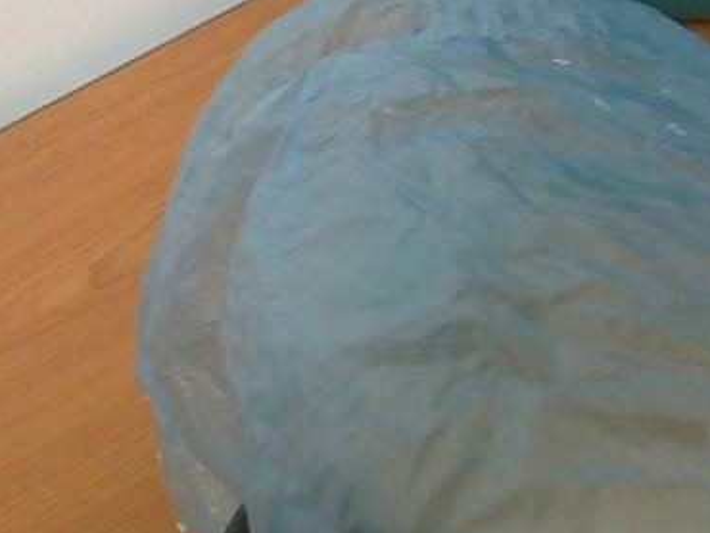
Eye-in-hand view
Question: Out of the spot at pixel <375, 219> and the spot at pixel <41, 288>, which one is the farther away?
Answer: the spot at pixel <41, 288>

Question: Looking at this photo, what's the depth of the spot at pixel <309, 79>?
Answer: 29.1 centimeters

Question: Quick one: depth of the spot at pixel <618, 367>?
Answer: 24.6 centimeters

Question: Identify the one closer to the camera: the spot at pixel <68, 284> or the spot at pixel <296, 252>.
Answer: the spot at pixel <296, 252>

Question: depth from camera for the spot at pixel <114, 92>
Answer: 58.3 centimeters

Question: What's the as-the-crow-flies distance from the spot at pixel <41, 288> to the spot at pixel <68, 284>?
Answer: 2.0 centimeters

